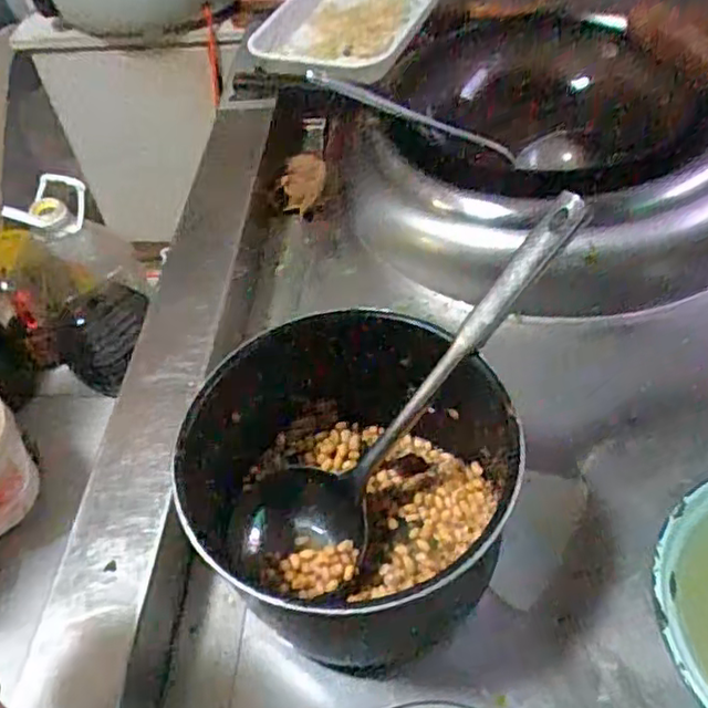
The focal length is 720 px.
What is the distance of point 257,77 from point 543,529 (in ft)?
2.138

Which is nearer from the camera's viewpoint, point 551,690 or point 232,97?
point 551,690

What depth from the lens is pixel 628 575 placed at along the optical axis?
0.568 m

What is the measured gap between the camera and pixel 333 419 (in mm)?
615

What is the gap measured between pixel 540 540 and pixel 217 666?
0.907ft

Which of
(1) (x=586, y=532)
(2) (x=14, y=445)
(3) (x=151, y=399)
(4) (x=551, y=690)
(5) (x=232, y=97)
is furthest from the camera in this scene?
(2) (x=14, y=445)

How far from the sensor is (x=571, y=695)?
0.514m

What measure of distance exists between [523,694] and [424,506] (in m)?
0.157

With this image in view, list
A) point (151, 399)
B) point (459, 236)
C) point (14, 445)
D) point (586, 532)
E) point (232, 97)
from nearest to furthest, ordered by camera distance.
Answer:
1. point (586, 532)
2. point (151, 399)
3. point (459, 236)
4. point (232, 97)
5. point (14, 445)

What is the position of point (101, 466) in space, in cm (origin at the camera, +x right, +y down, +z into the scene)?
(-21.8, 9.7, 61.8)

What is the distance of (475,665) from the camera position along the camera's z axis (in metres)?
0.541

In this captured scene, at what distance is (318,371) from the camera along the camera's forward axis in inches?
23.26

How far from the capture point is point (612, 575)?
56.8cm

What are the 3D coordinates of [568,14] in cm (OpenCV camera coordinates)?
(25.7, -40.7, 85.9)

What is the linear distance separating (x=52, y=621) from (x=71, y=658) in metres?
0.034

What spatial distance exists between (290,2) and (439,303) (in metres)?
0.588

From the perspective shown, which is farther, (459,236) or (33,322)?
(33,322)

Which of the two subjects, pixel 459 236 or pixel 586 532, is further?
pixel 459 236

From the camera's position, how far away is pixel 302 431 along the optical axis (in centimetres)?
61.7

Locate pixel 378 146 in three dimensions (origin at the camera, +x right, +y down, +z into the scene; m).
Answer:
(0.030, -0.252, 0.871)

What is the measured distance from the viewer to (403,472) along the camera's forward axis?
620 millimetres

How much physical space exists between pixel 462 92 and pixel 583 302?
353 mm

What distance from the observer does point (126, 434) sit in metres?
0.633
